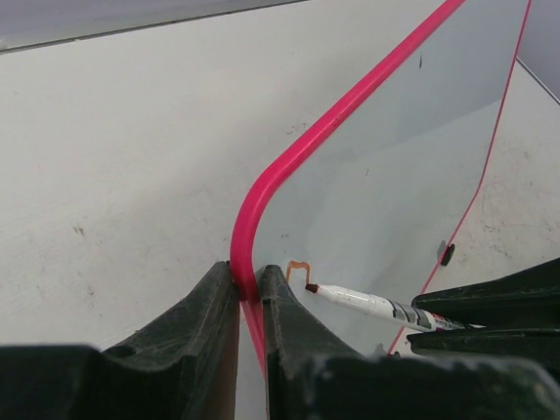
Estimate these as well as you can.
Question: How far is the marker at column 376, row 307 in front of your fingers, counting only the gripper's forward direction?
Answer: 0.4in.

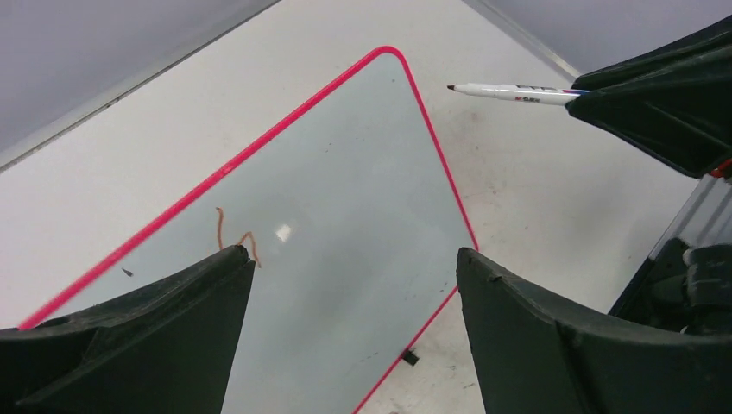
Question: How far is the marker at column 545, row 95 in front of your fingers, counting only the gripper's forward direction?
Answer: 4.9in.

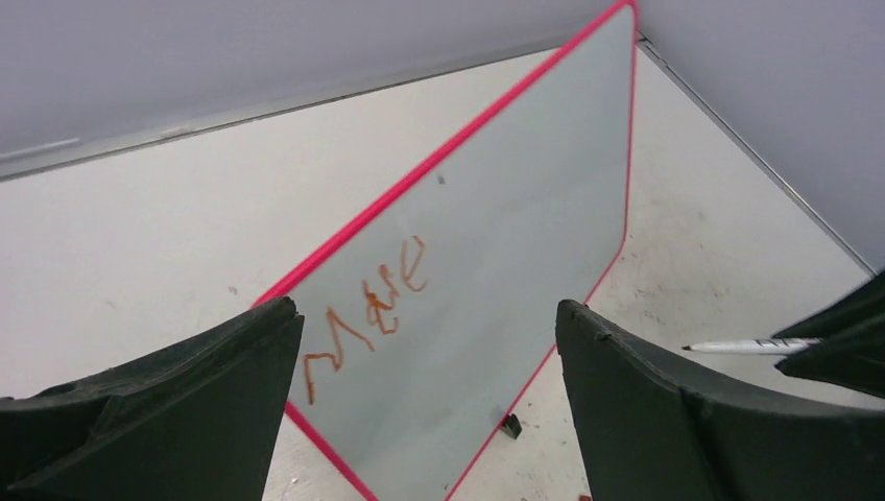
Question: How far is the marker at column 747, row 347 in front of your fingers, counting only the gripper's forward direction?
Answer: 2.3in.

